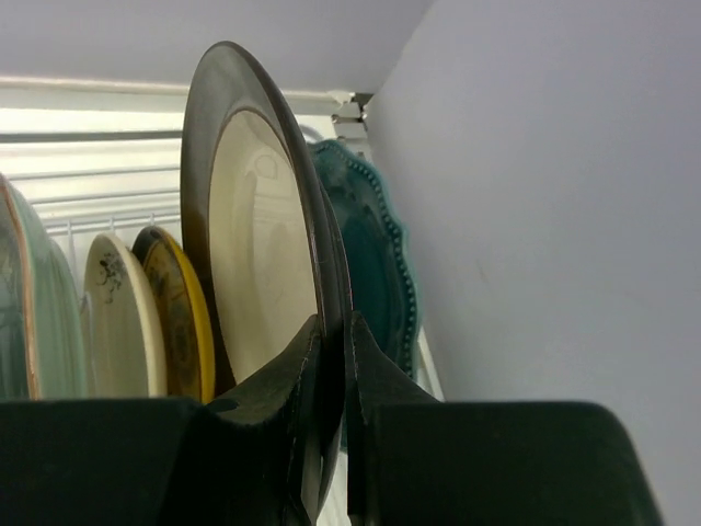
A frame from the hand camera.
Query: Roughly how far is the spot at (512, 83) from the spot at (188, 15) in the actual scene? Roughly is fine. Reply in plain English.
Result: They're about 0.28m apart.
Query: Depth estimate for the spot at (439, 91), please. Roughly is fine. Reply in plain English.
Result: Maybe 0.41m.
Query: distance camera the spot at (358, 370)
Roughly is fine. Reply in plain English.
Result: About 0.09m from the camera.
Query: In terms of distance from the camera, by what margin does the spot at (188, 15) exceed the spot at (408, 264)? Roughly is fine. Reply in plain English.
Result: Around 0.15m, I think.
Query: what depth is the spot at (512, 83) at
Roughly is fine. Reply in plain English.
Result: I'd estimate 0.34m.
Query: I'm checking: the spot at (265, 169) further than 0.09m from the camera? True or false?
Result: true
